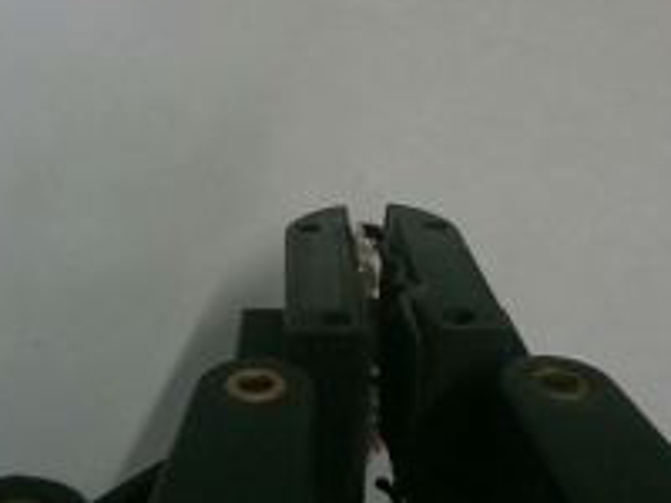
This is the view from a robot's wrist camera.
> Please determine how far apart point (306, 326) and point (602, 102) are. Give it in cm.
9.6 cm.
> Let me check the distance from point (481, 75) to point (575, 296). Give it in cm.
4.8 cm.
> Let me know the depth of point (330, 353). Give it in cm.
7.5 cm.
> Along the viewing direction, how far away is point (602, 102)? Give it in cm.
14.5 cm.
